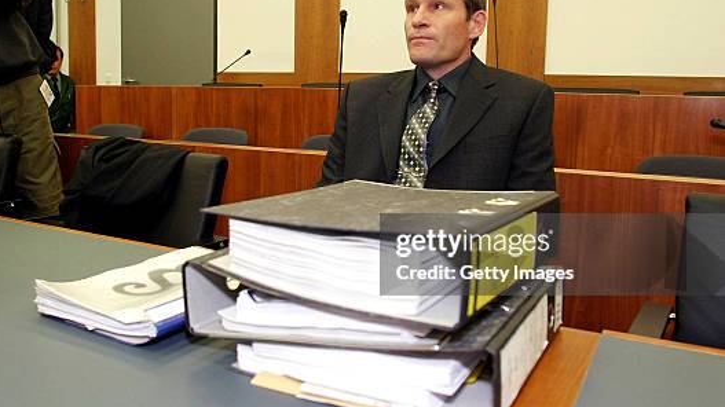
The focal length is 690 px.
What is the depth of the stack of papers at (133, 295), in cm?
86.2
